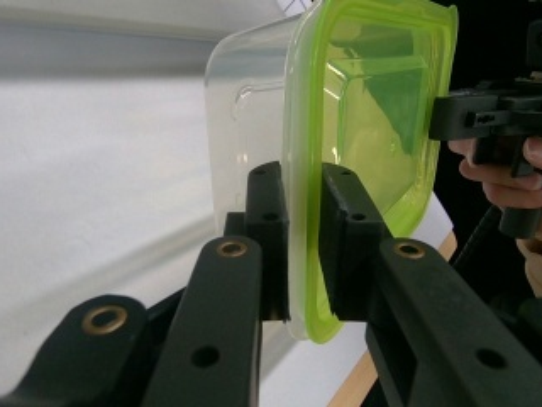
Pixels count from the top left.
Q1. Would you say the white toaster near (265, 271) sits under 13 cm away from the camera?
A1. Not in the image

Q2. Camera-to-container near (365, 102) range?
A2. 18.5 cm

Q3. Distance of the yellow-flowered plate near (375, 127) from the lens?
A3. Not in this picture

